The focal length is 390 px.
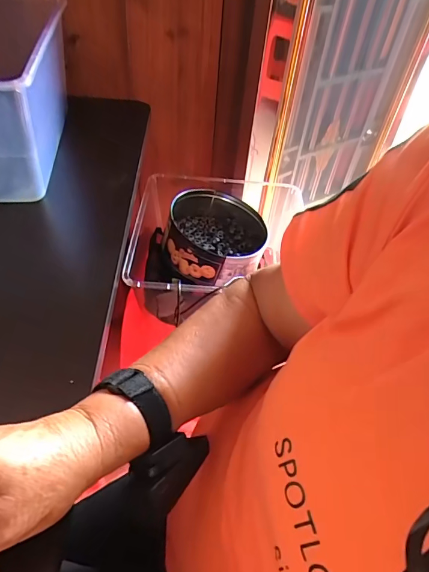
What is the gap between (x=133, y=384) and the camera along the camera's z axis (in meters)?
0.275

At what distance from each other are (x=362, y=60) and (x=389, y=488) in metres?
0.843

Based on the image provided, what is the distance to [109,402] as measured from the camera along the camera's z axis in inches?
10.31

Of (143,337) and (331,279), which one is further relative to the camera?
(143,337)

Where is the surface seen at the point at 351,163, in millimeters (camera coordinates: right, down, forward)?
(357, -319, 1024)

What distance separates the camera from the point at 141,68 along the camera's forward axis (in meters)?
0.706

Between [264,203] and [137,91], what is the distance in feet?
1.051

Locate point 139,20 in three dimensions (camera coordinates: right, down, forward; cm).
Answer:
(-12.3, -43.2, 64.2)

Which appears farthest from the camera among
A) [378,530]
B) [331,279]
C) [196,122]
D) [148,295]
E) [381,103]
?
[381,103]

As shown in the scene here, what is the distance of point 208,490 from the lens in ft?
0.998

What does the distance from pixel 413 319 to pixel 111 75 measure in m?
0.703

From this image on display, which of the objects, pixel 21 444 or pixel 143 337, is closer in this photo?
pixel 21 444

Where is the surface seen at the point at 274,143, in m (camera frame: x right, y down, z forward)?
(0.147, -0.345, 0.958)

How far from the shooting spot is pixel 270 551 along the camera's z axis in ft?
0.659

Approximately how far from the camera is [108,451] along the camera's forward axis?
245mm

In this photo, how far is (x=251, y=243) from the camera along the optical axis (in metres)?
0.756

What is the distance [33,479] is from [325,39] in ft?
2.411

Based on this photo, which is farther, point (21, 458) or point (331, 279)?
point (331, 279)

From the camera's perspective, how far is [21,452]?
0.209 metres

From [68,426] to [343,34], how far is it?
2.499 ft

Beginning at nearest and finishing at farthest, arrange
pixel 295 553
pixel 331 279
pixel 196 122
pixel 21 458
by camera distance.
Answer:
pixel 295 553 → pixel 21 458 → pixel 331 279 → pixel 196 122

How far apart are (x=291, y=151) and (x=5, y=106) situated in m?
0.605

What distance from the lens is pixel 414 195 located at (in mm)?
188
